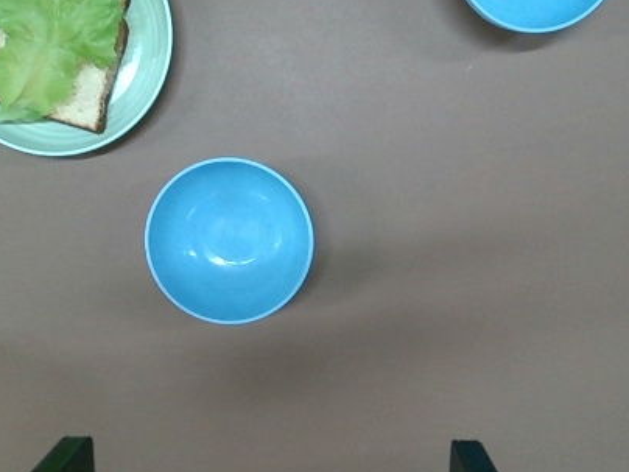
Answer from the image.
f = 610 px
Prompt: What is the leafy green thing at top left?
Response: A piece of lettuce

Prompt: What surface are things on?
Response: A plain grey-brown tabletop

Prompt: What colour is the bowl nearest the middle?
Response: The bowl is blue.

Prompt: sideways + vertical offset from gripper axis to the green plate at <145, 31>
(in centimetres) Just the number. Positive means right and up.
Response: [-13, +19]

